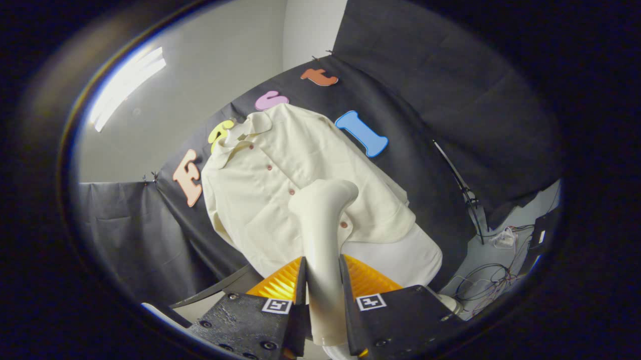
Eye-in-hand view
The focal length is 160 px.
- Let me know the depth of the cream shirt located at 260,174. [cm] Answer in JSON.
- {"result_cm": 40.6}
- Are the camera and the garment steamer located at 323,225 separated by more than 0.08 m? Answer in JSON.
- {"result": true}
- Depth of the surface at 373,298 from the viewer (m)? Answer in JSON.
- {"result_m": 0.060}
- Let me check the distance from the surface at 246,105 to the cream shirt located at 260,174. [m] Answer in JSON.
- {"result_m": 0.798}
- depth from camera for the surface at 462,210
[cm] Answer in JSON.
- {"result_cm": 63.6}
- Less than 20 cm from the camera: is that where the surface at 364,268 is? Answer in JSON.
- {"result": true}
